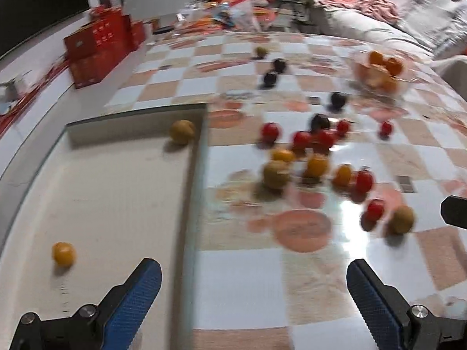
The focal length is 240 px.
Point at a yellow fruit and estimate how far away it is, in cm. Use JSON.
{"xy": [64, 253], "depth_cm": 14.6}
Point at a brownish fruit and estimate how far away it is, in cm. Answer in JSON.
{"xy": [182, 131], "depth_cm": 24.5}
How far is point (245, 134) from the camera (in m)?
0.27
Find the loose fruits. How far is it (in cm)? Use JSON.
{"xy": [314, 161], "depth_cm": 21.8}
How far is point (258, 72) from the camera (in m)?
0.38
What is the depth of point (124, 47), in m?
1.96
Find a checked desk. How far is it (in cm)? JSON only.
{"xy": [330, 278], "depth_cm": 16.6}
